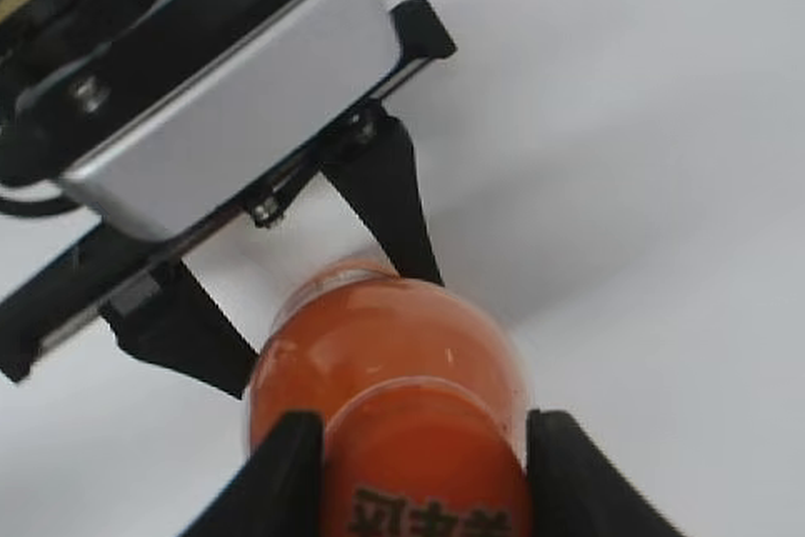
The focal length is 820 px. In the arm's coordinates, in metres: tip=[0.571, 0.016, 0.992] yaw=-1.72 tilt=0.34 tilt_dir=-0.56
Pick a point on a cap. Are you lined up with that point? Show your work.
Cap: pixel (427, 524)
Spot straight below the gripper: (427, 476)
Offset right in the picture ≈ -0.003 m
Offset up in the picture ≈ 0.000 m
Picture right, in the arm's axes = (cos(yaw), sin(yaw)) = (cos(-1.72), sin(-1.72)) = (-0.149, -0.989)
Picture up, in the arm's axes = (-sin(yaw), cos(yaw)) = (0.989, -0.149)
Move = offset right × picture right + offset up × picture up = -0.003 × (-0.149, -0.989) + 0.000 × (0.989, -0.149) = (0.000, 0.003) m
Goal = tip + move = (0.571, 0.016) + (0.000, 0.003) = (0.571, 0.019) m
Distance to move = √(0.000² + 0.003²) = 0.003 m
Lined up (within 0.02 m)? 0.003 < 0.02, so yes
